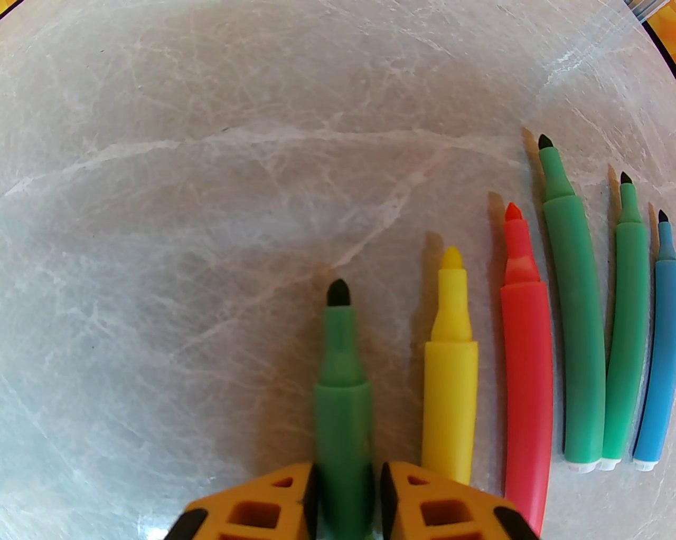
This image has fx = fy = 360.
Checking: how far is the spot at 297,70 from my camera right now? No need to be exact.
Answer: About 10 centimetres.
Find an uncapped green pen and give the pixel. If it isn't there, say "null".
Answer: 341,358
